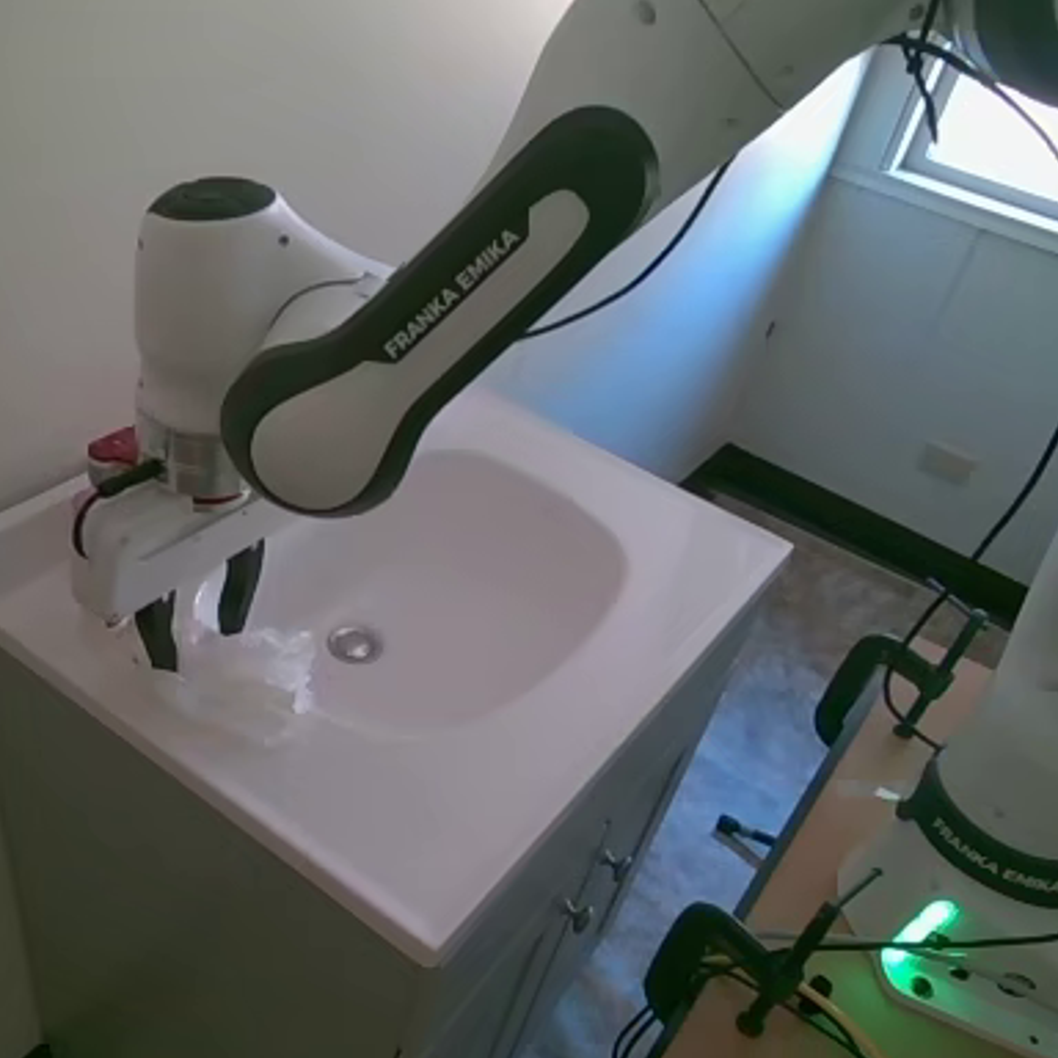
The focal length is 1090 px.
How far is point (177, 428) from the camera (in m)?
0.66
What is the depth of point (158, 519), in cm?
68.4
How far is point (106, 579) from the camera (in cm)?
67.7
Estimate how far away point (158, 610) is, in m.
0.75
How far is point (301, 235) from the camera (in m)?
0.60
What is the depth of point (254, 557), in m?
0.81
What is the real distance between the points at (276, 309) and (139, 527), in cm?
15.8
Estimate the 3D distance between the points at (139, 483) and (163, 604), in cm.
10.6
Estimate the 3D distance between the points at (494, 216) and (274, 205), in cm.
16.0
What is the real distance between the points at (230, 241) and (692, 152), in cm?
24.1
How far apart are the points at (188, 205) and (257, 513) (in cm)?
23.3
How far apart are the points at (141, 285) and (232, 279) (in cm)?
5.8
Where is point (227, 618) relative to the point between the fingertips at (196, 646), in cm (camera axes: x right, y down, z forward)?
2.1, -2.1, 1.3
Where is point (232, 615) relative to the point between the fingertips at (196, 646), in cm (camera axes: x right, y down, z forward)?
2.6, -2.3, 0.7
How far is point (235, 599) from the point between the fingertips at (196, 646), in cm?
4.7
